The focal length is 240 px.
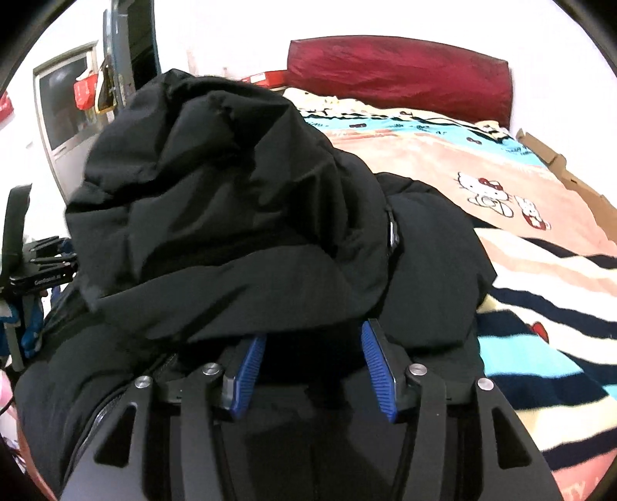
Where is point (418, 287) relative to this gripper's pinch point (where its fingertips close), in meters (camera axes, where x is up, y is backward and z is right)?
(0.020, -0.022, 0.070)

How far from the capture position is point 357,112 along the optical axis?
3.483 feet

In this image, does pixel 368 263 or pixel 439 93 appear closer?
pixel 368 263

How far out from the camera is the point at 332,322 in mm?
106

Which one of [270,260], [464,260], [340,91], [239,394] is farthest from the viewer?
[340,91]

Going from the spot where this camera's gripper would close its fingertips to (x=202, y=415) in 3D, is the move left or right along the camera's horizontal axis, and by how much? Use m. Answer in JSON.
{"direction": "left", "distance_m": 0.031}

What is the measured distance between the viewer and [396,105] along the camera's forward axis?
1.125 metres

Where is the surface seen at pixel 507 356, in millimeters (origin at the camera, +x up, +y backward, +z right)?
(-84, -147, 174)

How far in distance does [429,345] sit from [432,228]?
0.299 feet

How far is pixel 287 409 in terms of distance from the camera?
0.411 ft

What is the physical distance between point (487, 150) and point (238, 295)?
104.4cm

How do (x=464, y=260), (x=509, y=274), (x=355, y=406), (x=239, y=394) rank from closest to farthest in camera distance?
(x=239, y=394) → (x=355, y=406) → (x=464, y=260) → (x=509, y=274)

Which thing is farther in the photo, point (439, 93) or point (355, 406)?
point (439, 93)

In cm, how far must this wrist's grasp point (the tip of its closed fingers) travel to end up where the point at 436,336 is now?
8.5

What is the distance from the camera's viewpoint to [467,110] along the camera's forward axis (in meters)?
0.965

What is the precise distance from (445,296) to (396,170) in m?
0.440

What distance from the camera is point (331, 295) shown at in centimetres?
10.9

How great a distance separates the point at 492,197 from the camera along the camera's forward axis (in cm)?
41.4

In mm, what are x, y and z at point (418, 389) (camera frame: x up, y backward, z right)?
(-41, -64, 34)

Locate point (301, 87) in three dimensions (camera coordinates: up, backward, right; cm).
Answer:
(114.9, -125.4, -7.9)

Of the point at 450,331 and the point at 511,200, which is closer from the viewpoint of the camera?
the point at 450,331

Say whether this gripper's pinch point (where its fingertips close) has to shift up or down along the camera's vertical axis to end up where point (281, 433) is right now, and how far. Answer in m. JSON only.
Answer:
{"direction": "down", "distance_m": 0.063}

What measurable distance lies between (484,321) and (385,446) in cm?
16.4

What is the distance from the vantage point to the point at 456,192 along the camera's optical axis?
1.417 feet

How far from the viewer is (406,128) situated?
2.678 feet

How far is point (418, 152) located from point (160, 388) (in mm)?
751
